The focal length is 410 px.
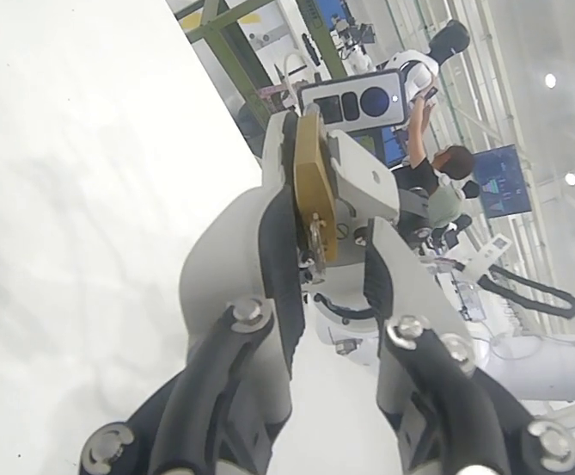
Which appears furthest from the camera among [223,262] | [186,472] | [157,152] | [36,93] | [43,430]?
[157,152]

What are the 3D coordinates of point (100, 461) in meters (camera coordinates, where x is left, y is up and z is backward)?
(0.032, -0.038, -0.073)

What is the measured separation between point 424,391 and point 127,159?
0.37 metres

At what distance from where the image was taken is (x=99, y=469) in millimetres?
72

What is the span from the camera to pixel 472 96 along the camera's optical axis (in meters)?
5.09

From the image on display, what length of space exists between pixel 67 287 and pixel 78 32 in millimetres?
253

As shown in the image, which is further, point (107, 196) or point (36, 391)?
point (107, 196)

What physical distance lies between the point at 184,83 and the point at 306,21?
0.95m

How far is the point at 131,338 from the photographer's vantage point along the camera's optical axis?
1.028 feet

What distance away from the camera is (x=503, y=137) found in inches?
201.77

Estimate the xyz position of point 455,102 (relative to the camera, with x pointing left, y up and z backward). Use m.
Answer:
(-2.246, 1.819, -5.246)

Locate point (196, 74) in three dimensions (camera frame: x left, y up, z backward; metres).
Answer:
(0.134, 0.240, -0.620)

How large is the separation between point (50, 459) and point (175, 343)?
13.7 cm

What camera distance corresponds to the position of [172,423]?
75 mm

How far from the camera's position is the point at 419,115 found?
2234mm

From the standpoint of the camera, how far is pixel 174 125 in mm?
500

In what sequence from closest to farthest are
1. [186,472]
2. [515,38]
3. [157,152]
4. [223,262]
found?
[186,472] < [223,262] < [157,152] < [515,38]

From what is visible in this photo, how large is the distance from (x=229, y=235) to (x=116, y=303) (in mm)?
230

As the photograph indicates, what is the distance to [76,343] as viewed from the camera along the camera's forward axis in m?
0.27

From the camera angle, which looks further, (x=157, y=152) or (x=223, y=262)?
(x=157, y=152)

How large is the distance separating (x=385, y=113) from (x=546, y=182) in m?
5.94

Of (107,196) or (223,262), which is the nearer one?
(223,262)

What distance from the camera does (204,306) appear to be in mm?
109
